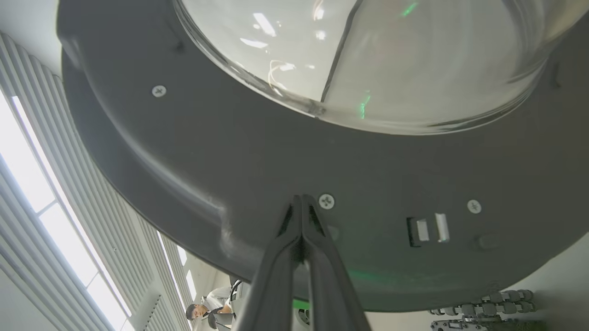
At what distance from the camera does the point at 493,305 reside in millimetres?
399

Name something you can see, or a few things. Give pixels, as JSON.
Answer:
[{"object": "screw", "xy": [326, 201]}, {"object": "person", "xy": [202, 313]}]
